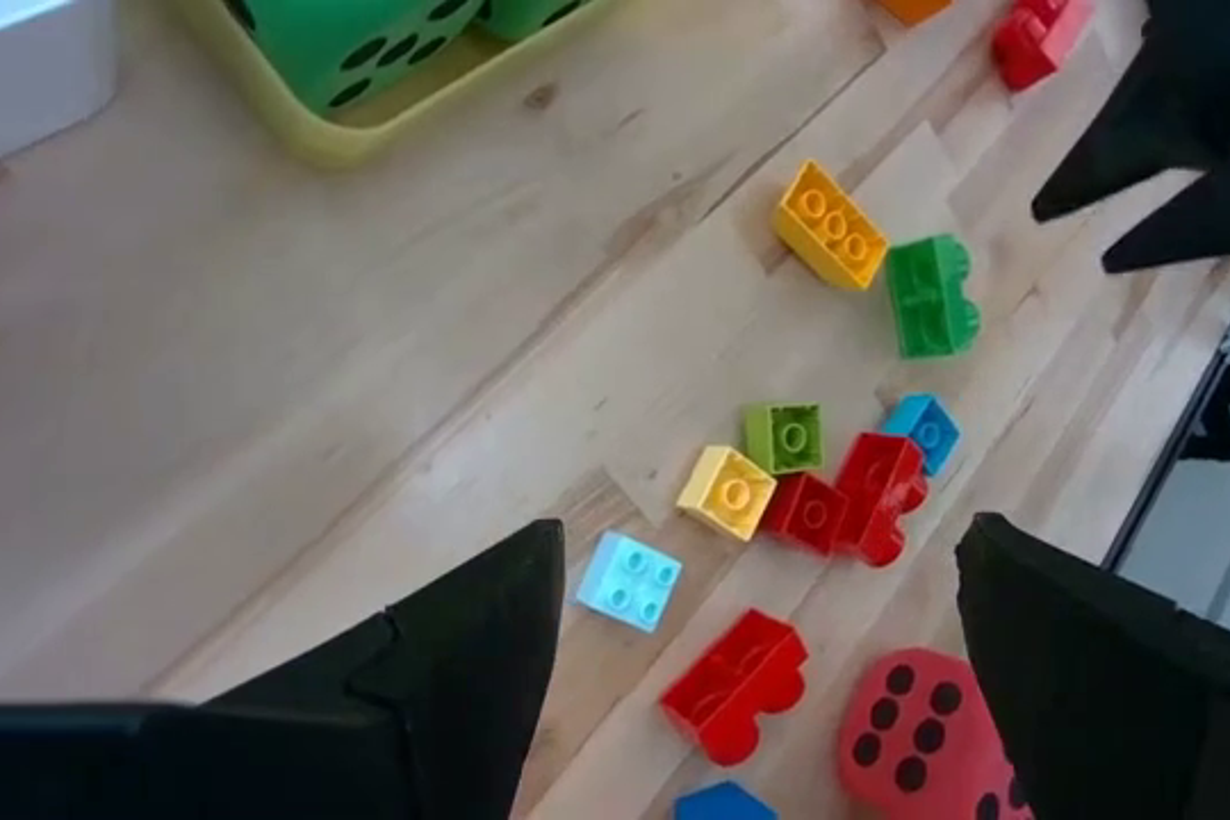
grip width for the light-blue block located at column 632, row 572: 36 millimetres.
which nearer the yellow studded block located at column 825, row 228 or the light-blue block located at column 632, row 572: The light-blue block.
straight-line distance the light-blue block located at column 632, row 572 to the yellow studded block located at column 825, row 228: 186 millimetres.
